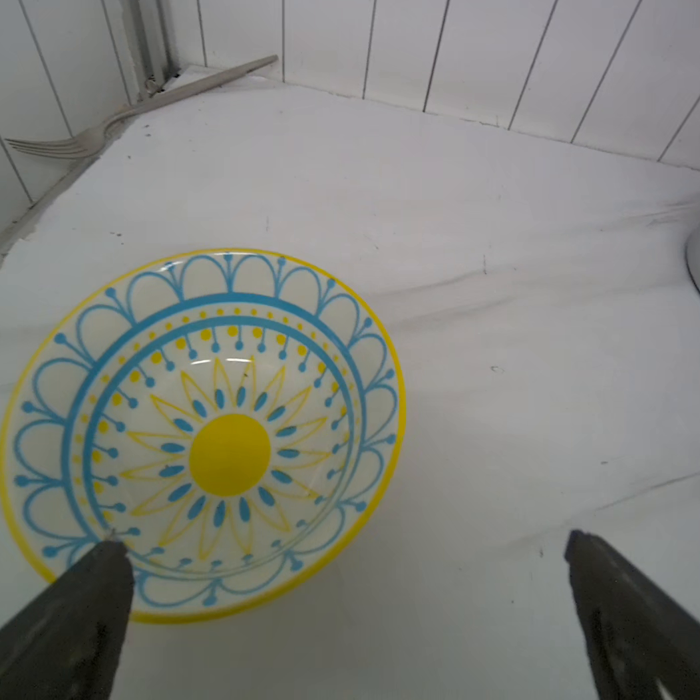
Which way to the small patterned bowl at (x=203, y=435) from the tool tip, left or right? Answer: The answer is left.
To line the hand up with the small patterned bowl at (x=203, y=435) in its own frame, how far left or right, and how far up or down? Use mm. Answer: The gripper should go 53 mm to the left and 38 mm down.
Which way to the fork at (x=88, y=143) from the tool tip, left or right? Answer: The answer is left.
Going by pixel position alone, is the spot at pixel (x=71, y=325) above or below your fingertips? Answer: The spot at pixel (x=71, y=325) appears above the fingertips in the picture.
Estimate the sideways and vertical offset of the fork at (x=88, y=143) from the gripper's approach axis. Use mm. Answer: The in-plane displacement from the gripper axis to the fork at (x=88, y=143) amounts to 176 mm to the left and 39 mm up.
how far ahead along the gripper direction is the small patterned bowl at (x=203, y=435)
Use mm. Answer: The small patterned bowl at (x=203, y=435): 76 mm.
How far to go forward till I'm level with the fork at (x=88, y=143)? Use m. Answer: Approximately 0.271 m.
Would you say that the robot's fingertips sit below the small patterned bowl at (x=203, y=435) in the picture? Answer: Yes.
